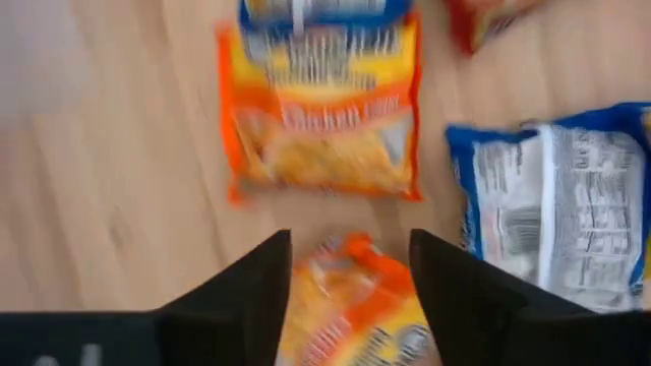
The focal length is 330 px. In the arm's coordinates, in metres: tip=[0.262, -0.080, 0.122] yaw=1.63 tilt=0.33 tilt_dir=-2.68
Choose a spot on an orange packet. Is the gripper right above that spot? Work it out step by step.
Orange packet: at (346, 304)
Spot straight below the gripper: (361, 201)
Gap right in the picture ≈ -0.008 m
Gap up in the picture ≈ -0.062 m
Picture right, in the arm's axes = (cos(yaw), sin(yaw)) = (cos(1.63), sin(1.63)) = (-0.059, 0.998)
Picture up, in the arm's axes = (-sin(yaw), cos(yaw)) = (-0.998, -0.059)
Move = gap right · picture right + gap up · picture up = -0.008 · (-0.059, 0.998) + (-0.062) · (-0.998, -0.059) = (0.062, -0.004) m
New position = tip + move = (0.262, -0.080) + (0.062, -0.004) = (0.324, -0.084) m
Length of the move = √(0.062² + (-0.004)²) = 0.062 m
Lined up (within 0.02 m)? 0.062 ≥ 0.02, so no
